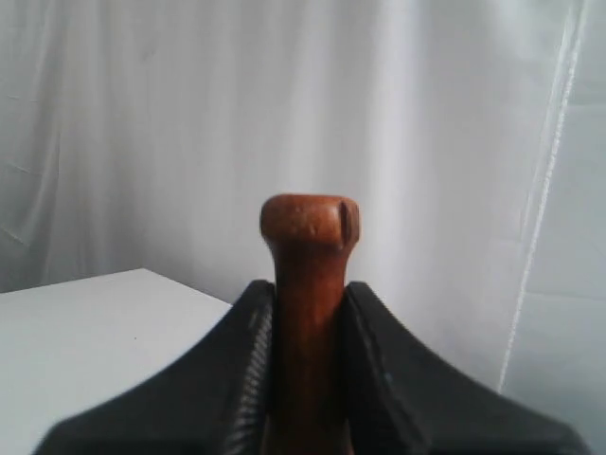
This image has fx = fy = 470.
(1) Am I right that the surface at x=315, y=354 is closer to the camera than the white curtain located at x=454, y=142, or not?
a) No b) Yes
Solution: b) Yes
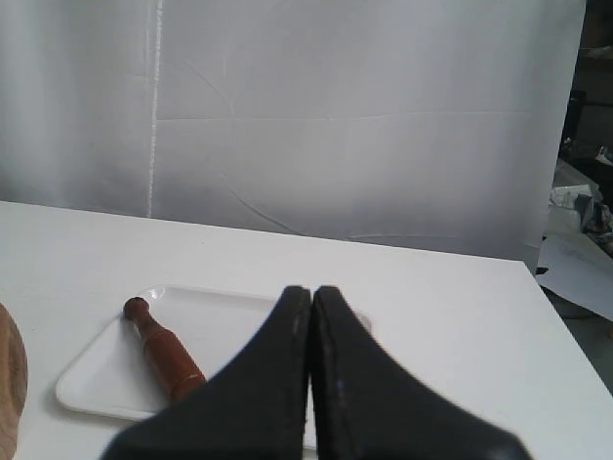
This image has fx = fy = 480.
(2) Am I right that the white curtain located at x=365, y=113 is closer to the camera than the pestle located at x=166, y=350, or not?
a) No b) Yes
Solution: a) No
